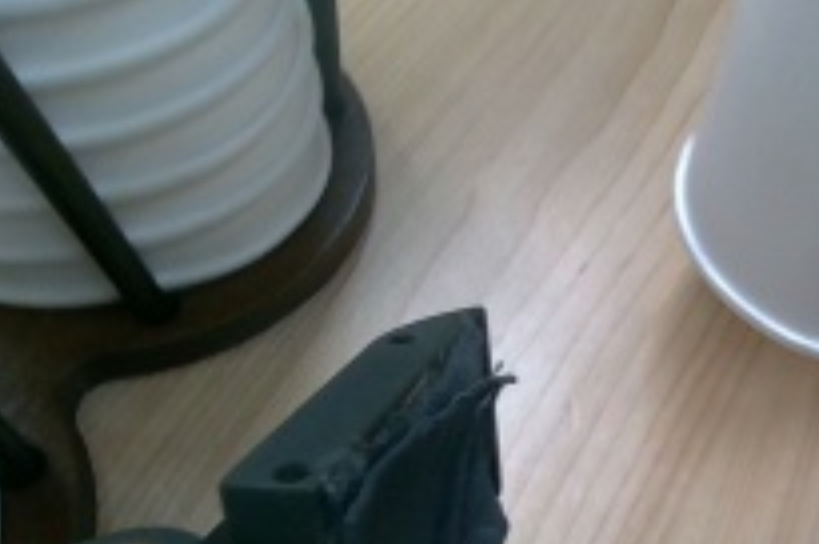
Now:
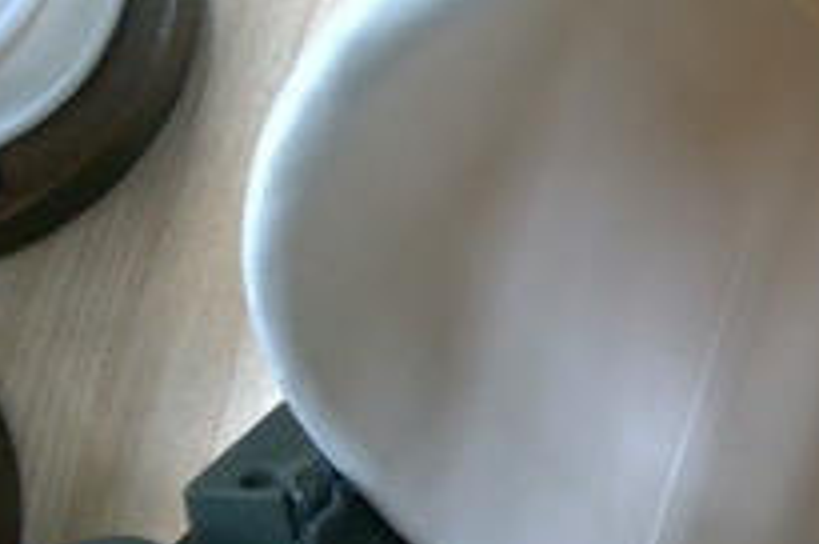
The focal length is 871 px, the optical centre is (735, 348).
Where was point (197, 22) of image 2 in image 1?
[360, 228]
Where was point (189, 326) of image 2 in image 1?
hidden
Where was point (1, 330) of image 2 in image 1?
[116, 435]
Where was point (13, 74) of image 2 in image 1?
[227, 235]
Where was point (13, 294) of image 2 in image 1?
[140, 405]
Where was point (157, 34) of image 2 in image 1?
[333, 230]
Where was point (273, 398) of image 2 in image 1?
hidden
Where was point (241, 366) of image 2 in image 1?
hidden
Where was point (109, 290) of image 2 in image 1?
[222, 418]
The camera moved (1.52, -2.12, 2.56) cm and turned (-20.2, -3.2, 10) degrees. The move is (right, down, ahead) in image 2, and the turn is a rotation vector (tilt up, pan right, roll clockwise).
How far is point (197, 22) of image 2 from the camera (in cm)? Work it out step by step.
In image 1: (360, 228)
Lens distortion: small
Without the rotation = (360, 228) rotated by (20.2, 3.2, -10) degrees = (336, -34)
Disparity in x = 336 - 197 = 139 px
Pixels from centre = 336 - 735 = -399 px
Depth = (focal length * move right - pixels from centre * move ahead) / disparity = (871 * 1.52 - (-399) * 2.56) / 139 = (1323.92 - (-1021.44)) / 139 = 2345.36 / 139 = 16.9 cm
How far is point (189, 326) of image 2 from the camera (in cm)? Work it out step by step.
In image 1: hidden, so can't triangulate
Depth ≈ 15.5 cm
